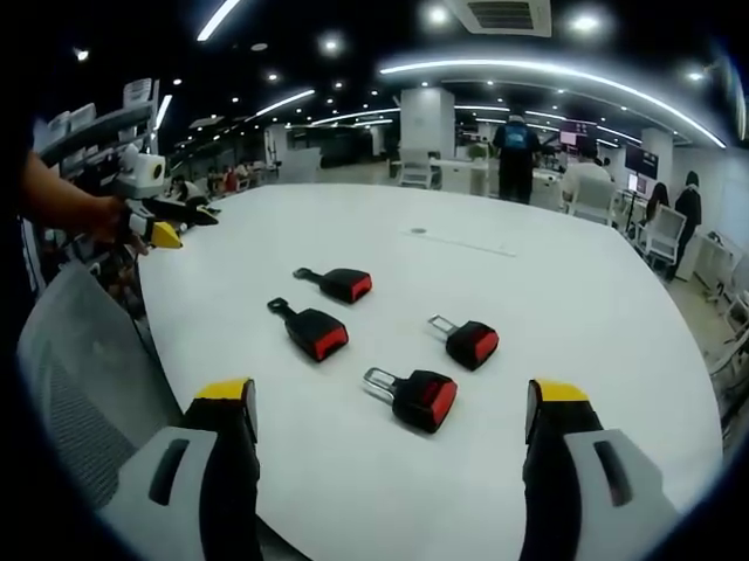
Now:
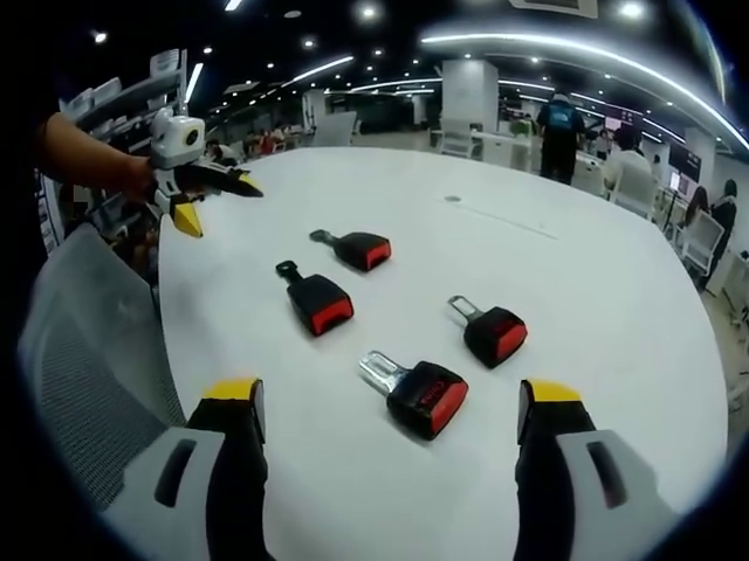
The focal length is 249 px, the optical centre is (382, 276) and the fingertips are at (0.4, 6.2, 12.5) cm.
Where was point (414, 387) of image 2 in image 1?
[414, 390]
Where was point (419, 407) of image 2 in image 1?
[420, 405]
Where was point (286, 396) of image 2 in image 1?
[300, 414]
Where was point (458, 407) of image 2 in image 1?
[451, 403]
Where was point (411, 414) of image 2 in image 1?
[414, 412]
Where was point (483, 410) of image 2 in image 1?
[472, 405]
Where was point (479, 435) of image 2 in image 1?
[472, 424]
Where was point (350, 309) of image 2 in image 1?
[345, 336]
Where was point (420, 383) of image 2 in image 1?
[418, 387]
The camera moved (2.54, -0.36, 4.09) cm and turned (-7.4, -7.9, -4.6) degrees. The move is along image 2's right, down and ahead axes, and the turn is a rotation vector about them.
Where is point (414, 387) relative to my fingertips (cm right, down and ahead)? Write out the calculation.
Same point in image 1: (414, 390)
Lens distortion: too large to triangulate
Depth ≈ 16.6 cm
Right of the camera ≈ 2.3 cm
Down from the camera ≈ 8.0 cm
Offset = (right, down, depth) - fingertips = (2.3, 8.0, 16.6) - (0.4, 6.2, 12.5) = (1.9, 1.8, 4.1) cm
Between the fingers? no
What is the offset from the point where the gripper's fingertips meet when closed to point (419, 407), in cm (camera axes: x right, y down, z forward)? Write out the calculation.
Same point in image 1: (420, 405)
Lens distortion: large, but it has little effect on this depth
With the camera's turn undone = (420, 405) rotated by (7.4, 7.9, 4.6) degrees = (444, 373)
Disparity in y = 373 - 407 = -34 px
Pixels from centre = 373 - 276 = 97 px
Depth = (focal length · move down - pixels from centre · move ahead) / disparity = (249 · (-0.36) - 97 · 4.09) / (-34) = (-89.64 - 396.73) / (-34) = -486.37 / (-34) = 14.3 cm
Right of the camera ≈ 2.3 cm
Down from the camera ≈ 8.5 cm
Offset = (right, down, depth) - fingertips = (2.3, 8.5, 14.3) - (0.4, 6.2, 12.5) = (1.9, 2.3, 1.8) cm
Between the fingers? no
